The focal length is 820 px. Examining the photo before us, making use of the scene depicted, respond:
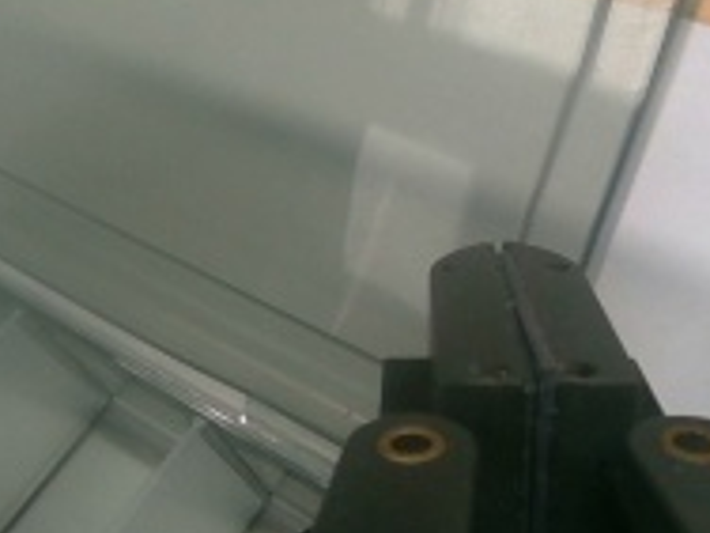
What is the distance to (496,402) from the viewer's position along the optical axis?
0.078 m

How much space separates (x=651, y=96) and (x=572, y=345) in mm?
160

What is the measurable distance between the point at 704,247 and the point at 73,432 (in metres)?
0.153

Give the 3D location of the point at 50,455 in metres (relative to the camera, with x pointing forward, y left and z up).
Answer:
(0.187, 0.067, -0.042)

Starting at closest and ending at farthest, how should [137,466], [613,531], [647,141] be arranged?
[613,531]
[137,466]
[647,141]

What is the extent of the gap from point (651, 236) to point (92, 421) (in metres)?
0.140

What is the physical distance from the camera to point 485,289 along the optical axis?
0.336 ft

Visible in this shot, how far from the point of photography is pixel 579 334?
86 mm

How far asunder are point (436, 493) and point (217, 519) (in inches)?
4.04

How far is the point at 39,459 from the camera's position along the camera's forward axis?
0.185 m

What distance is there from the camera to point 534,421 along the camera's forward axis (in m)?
0.078

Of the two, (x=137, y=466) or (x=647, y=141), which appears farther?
(x=647, y=141)

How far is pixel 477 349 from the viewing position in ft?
0.278

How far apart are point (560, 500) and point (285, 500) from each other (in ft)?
0.340

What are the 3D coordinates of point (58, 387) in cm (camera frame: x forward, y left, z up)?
(18.1, 6.3, -2.6)

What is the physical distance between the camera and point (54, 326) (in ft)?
0.550

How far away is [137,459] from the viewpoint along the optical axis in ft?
0.618

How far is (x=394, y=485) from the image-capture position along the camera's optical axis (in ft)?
0.220

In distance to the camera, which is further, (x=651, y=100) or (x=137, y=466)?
(x=651, y=100)

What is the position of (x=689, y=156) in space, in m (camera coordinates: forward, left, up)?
(0.207, -0.087, 0.029)

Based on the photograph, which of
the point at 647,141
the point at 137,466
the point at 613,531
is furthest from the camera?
the point at 647,141
